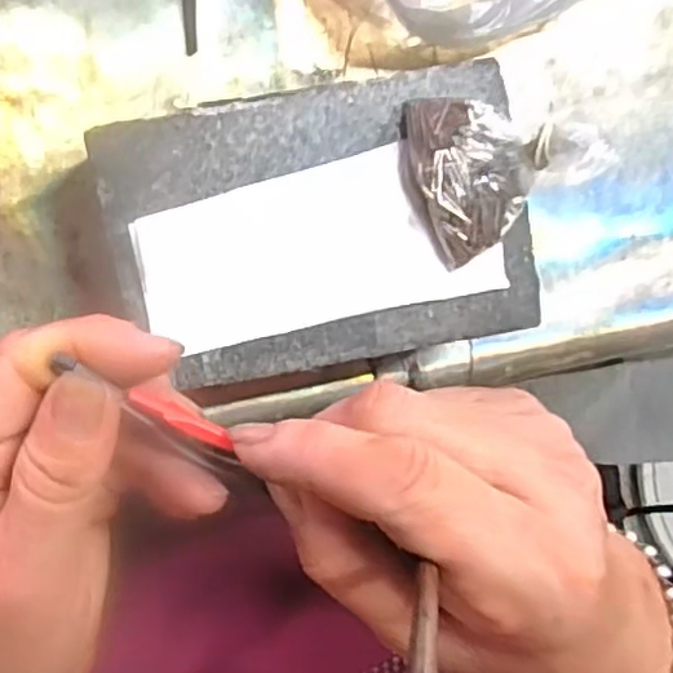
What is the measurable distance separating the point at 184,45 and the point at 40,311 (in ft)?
0.423

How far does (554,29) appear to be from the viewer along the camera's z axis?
13.65 inches

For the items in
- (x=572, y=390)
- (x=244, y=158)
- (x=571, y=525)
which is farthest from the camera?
(x=572, y=390)

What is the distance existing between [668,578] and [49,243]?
0.253 m

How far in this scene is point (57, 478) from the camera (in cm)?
18.1

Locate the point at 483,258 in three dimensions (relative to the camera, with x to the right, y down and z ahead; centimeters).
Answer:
(5.1, -2.9, 28.6)

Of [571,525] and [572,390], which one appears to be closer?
[571,525]

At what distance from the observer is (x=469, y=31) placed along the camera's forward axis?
306 millimetres

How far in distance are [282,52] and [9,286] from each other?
153 millimetres

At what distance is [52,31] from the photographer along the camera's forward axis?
0.959ft

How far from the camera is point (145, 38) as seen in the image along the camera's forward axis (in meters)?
0.304

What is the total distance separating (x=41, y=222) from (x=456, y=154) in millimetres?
167

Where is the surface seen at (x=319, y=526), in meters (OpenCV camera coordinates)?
(-0.006, 0.049, 0.201)

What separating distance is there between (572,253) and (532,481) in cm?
19.6

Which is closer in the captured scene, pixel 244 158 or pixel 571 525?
pixel 571 525

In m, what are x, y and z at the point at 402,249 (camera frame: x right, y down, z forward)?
(0.022, -0.032, 0.277)

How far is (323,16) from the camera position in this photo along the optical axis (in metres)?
0.318

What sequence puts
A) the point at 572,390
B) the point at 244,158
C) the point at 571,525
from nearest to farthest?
the point at 571,525
the point at 244,158
the point at 572,390

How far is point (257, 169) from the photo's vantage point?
262mm

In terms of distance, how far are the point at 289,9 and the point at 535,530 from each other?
233 mm

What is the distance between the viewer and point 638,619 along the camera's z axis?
25.1 centimetres

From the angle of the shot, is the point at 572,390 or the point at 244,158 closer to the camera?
the point at 244,158

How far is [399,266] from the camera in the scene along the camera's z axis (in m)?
0.279
